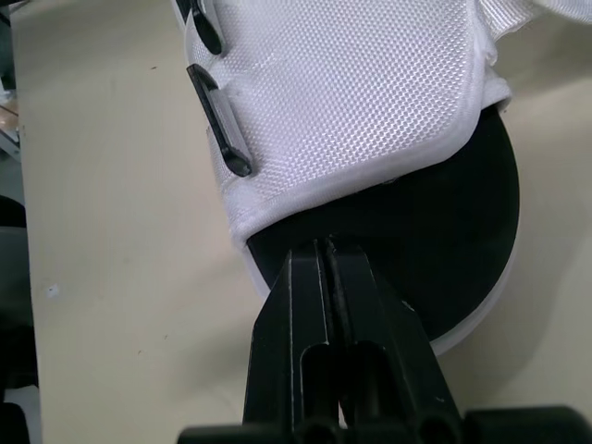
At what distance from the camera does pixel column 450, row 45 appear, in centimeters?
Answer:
~10.2cm
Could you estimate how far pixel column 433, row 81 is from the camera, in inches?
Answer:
~3.9in
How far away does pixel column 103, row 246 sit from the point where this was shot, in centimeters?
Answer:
~14.3cm
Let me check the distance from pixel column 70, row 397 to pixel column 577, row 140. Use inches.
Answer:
~7.7in
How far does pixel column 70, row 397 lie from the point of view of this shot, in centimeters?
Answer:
~11.6cm
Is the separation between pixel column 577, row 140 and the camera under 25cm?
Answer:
yes
